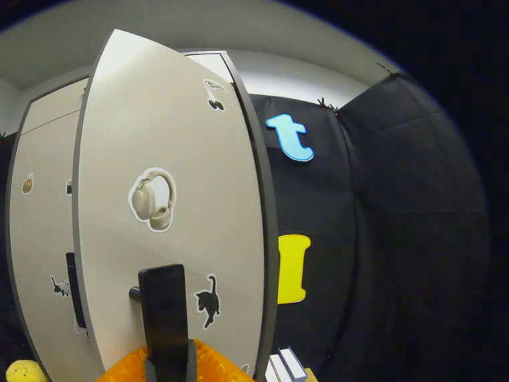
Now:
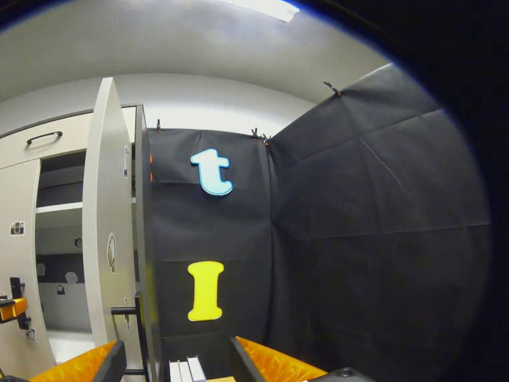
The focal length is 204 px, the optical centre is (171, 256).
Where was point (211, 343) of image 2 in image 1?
[288, 329]
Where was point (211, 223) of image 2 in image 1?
[297, 191]
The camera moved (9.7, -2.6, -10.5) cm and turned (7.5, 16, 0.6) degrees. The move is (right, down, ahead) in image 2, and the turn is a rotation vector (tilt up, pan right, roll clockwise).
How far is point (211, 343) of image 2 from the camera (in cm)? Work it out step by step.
Match in image 1: (288, 329)
Lens distortion: too large to triangulate
Depth ≈ 79.3 cm
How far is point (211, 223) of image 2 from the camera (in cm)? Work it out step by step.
Match in image 1: (297, 191)
Lens distortion: too large to triangulate
Depth ≈ 76.7 cm
